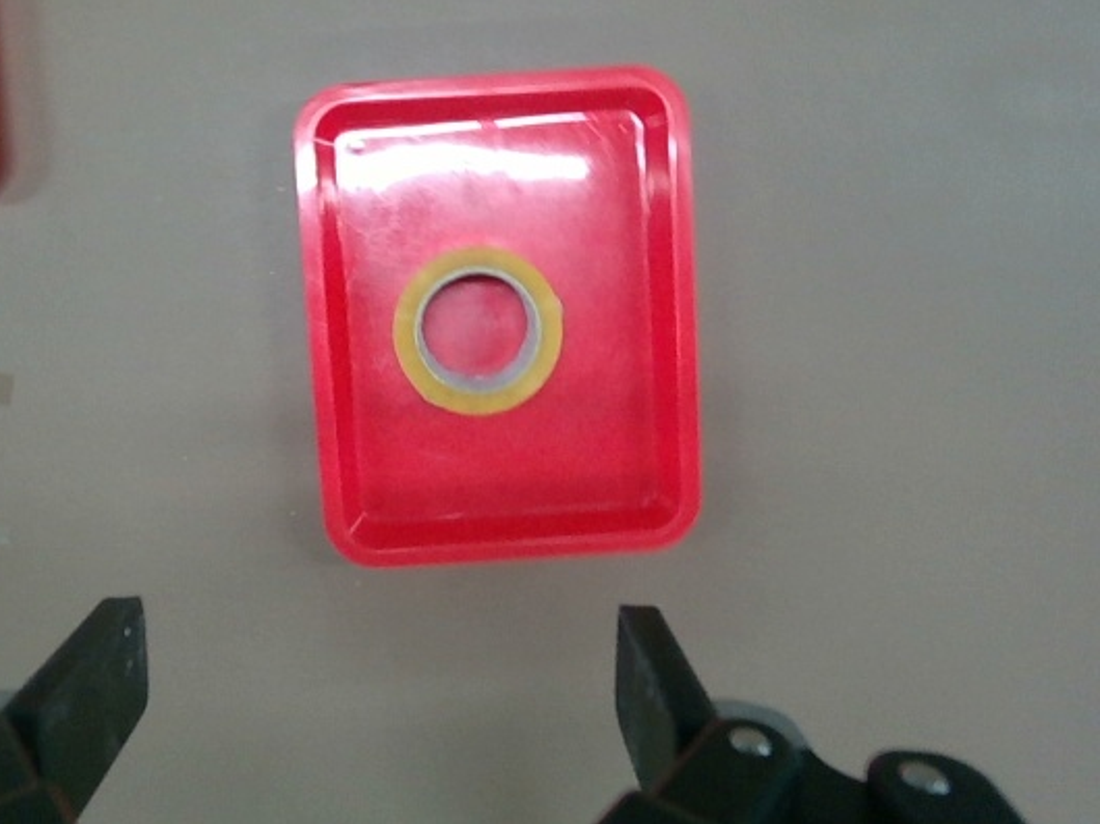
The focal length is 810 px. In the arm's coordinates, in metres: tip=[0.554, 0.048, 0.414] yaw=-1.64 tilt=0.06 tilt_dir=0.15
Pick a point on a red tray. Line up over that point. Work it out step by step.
Red tray: pixel (544, 181)
Where the gripper would land: (427, 382)
Offset right in the picture ≈ 0.085 m
Offset up in the picture ≈ 0.138 m
Picture right, in the arm's axes = (cos(yaw), sin(yaw)) = (cos(-1.64), sin(-1.64)) = (-0.069, -0.998)
Picture up, in the arm's axes = (-sin(yaw), cos(yaw)) = (0.998, -0.069)
Move = offset right · picture right + offset up · picture up = 0.085 · (-0.069, -0.998) + 0.138 · (0.998, -0.069) = (0.132, -0.094) m
Target = tip + move = (0.554, 0.048) + (0.132, -0.094) = (0.686, -0.046) m
Length of the move = √(0.132² + (-0.094)²) = 0.162 m
Lined up to begin with (within 0.02 m)? 0.162 ≥ 0.02, so no
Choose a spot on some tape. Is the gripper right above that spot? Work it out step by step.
Tape: pixel (499, 391)
Where the gripper would land: (427, 382)
Offset right in the picture ≈ 0.049 m
Offset up in the picture ≈ -0.007 m
Picture right, in the arm's axes = (cos(yaw), sin(yaw)) = (cos(-1.64), sin(-1.64)) = (-0.069, -0.998)
Picture up, in the arm's axes = (-sin(yaw), cos(yaw)) = (0.998, -0.069)
Move = offset right · picture right + offset up · picture up = 0.049 · (-0.069, -0.998) + (-0.007) · (0.998, -0.069) = (-0.010, -0.048) m
Target = tip + move = (0.554, 0.048) + (-0.010, -0.048) = (0.544, 0.000) m
Length of the move = √((-0.010)² + (-0.048)²) = 0.049 m
Lined up (within 0.02 m)? 0.049 ≥ 0.02, so no
